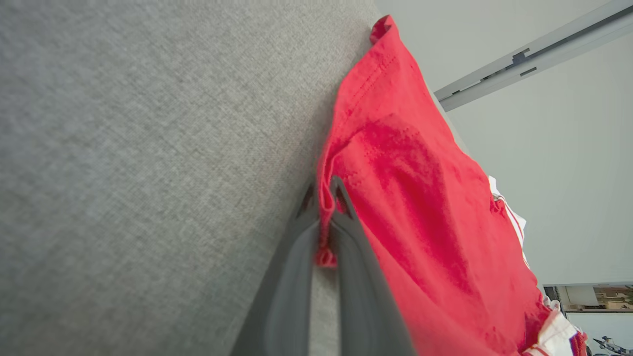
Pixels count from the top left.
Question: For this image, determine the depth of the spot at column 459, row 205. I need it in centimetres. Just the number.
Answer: 20.6

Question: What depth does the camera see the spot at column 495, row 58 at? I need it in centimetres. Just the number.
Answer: 57.8

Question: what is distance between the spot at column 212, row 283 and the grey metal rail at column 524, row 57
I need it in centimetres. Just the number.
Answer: 78.0

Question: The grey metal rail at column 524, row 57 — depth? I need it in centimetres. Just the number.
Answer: 55.7

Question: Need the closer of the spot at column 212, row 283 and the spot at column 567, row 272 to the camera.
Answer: spot at column 212, row 283

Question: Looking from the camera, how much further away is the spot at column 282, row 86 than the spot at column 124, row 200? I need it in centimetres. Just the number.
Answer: 4.9

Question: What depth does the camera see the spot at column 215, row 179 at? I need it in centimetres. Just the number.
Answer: 8.4

